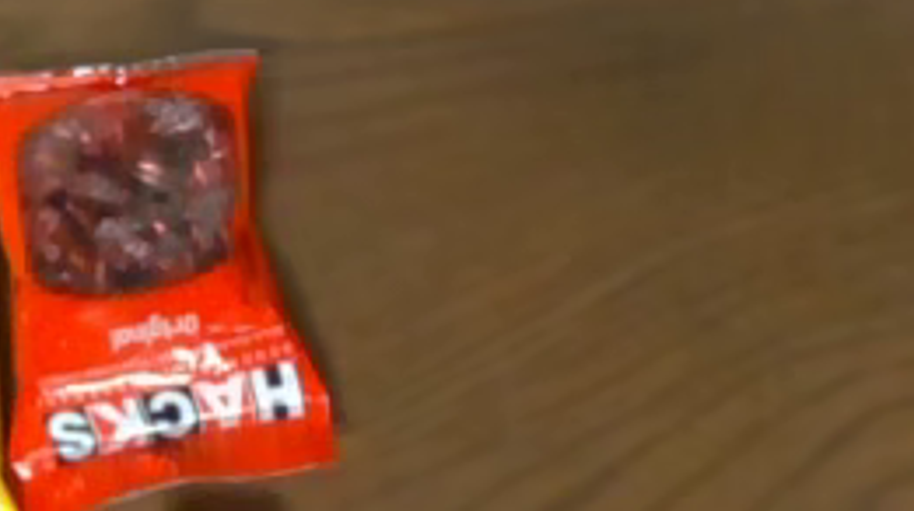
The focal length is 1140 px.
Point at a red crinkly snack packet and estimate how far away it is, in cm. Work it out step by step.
Pixel: (173, 386)
Edge pixels: (93, 67), (180, 481)
Apparent size = √((180 - 93)² + (481 - 67)²) = 423 px
Real size ≈ 15.5 cm
Depth = focal length × real size / apparent size = 1140 × 15.5 / 423 = 41.8 cm
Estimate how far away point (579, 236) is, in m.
0.424
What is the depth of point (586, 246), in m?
0.422
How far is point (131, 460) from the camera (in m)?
0.386
